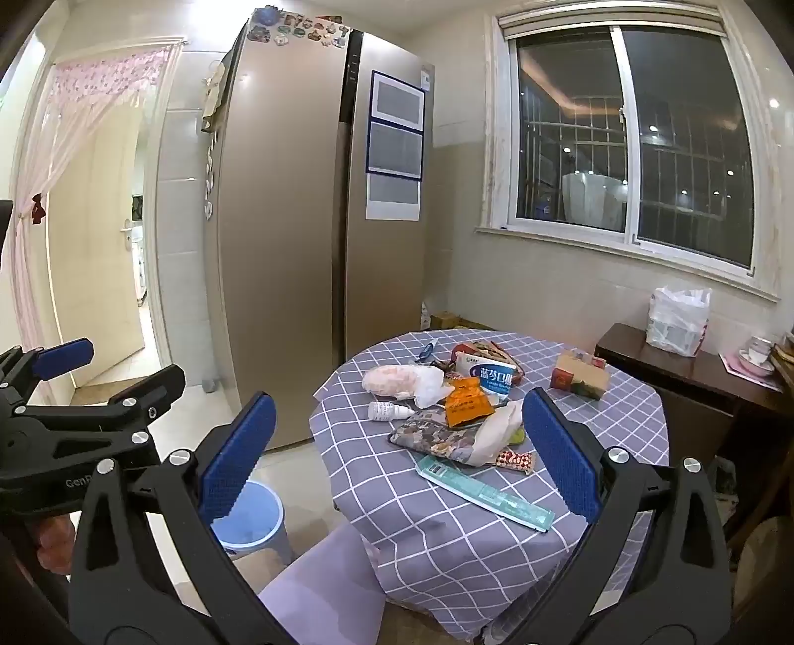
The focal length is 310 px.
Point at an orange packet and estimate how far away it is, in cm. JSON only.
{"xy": [467, 402], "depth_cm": 37.6}
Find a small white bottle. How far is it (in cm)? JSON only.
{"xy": [385, 411], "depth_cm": 36.5}
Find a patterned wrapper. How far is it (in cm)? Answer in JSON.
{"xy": [437, 438], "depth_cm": 31.7}
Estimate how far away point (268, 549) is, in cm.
33.8
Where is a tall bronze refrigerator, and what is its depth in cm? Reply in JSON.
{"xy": [297, 238], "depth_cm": 98.5}
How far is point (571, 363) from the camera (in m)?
0.432
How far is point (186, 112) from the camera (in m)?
1.069
